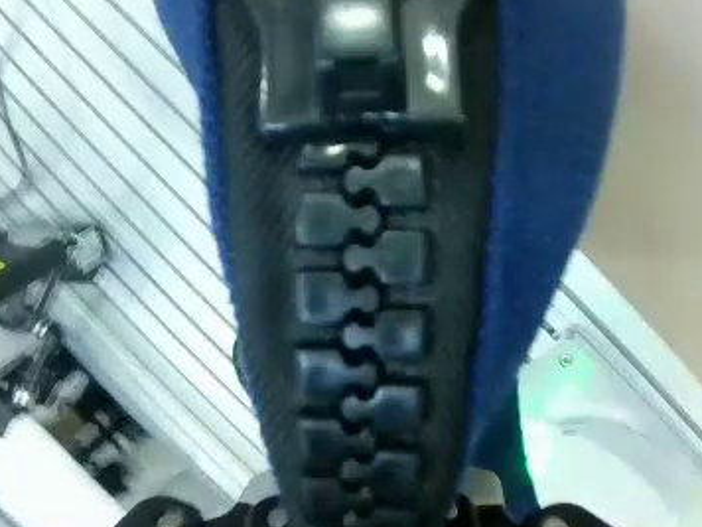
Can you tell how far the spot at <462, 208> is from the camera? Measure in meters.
Somewhere near 0.073 meters.
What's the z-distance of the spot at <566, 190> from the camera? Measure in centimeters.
Maybe 7.8 centimeters.
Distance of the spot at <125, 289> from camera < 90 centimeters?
yes
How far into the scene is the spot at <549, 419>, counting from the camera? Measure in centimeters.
The spot at <549, 419> sits about 50.3 centimeters away.
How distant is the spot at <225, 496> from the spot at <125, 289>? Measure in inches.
My estimate is 9.5 inches.
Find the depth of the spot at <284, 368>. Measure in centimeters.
I'd estimate 7.6 centimeters.
